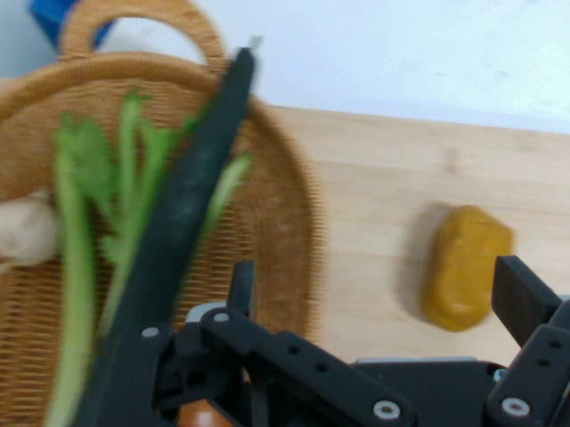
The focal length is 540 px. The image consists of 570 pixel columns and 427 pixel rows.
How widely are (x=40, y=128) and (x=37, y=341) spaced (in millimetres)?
150

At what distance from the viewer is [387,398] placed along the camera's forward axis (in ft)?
0.312

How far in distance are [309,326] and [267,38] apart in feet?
0.850

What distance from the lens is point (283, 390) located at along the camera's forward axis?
0.367ft

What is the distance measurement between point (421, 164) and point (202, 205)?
0.665ft

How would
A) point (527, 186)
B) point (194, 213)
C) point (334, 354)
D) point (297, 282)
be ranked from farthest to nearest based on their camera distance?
point (527, 186)
point (334, 354)
point (297, 282)
point (194, 213)

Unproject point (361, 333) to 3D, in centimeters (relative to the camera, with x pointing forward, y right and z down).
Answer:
(40.4, 5.7, 9.0)

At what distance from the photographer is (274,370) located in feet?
0.364

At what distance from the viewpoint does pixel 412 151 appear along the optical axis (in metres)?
0.445

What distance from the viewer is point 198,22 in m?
0.331

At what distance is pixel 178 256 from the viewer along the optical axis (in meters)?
0.320

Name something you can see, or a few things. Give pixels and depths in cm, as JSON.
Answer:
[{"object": "yellow-brown pepper", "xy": [465, 268], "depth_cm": 37.3}]

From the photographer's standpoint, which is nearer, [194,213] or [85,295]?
[194,213]

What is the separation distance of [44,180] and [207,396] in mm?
315

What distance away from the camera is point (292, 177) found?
36.9 centimetres

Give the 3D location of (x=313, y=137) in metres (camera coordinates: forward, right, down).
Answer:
(0.442, 0.023, -0.062)

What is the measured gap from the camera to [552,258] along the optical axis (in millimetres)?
430

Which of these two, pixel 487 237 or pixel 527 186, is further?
pixel 527 186
